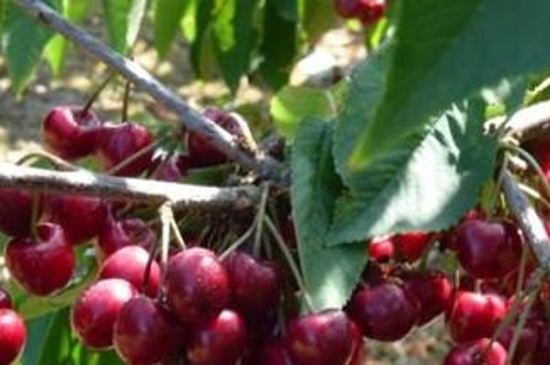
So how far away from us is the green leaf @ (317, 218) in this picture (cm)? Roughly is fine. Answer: 61 cm
